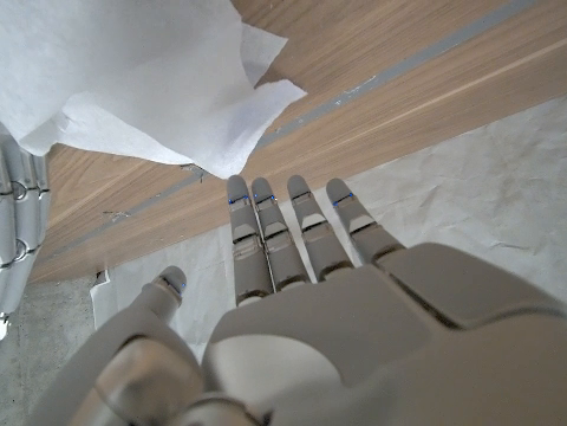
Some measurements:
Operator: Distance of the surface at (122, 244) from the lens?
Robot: 53.9 centimetres
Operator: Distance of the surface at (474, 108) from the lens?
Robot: 38.0 centimetres
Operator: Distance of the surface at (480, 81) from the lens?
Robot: 31.6 centimetres
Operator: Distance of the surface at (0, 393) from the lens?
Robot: 57.2 centimetres
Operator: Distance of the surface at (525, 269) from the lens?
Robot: 37.9 centimetres
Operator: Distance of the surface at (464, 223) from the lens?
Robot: 42.4 centimetres
